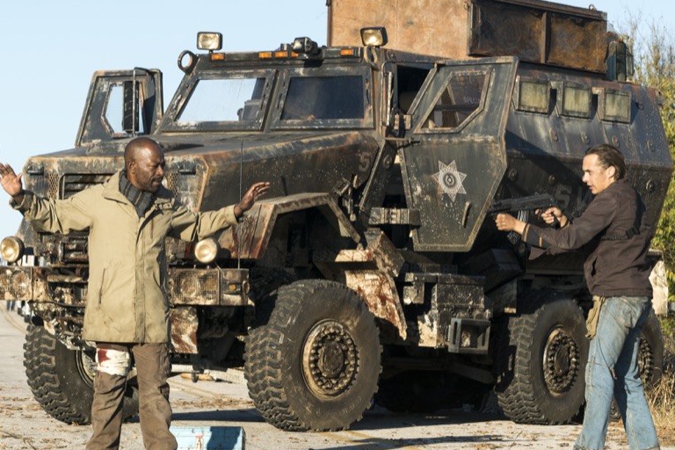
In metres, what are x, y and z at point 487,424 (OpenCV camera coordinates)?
(1.31, 1.75, 19.98)

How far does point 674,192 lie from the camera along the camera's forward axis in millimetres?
42803

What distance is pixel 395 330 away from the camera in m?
18.8

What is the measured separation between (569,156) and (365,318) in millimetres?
3568

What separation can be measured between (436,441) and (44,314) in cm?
313

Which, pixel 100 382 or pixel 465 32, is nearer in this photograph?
pixel 100 382

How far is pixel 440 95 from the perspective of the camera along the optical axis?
63.6 feet

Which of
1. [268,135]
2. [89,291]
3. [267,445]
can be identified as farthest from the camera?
[268,135]

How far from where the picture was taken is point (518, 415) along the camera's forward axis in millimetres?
20184

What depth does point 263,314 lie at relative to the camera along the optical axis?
1728 cm

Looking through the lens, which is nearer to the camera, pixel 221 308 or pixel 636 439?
pixel 636 439

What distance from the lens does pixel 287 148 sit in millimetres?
18078

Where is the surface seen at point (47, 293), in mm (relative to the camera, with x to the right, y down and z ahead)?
(-2188, 515, 17326)

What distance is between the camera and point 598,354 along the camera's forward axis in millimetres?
13828

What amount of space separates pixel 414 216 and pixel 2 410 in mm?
4193

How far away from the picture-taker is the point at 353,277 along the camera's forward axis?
62.0ft

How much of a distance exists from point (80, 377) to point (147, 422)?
17.9ft

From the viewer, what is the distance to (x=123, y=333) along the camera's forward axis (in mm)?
12914

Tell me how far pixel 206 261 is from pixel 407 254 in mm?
3329

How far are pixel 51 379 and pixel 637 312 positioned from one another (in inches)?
238

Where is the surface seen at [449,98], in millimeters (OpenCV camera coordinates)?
(951, -1070, 19422)

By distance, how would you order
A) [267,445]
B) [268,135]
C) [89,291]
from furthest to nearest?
[268,135]
[267,445]
[89,291]
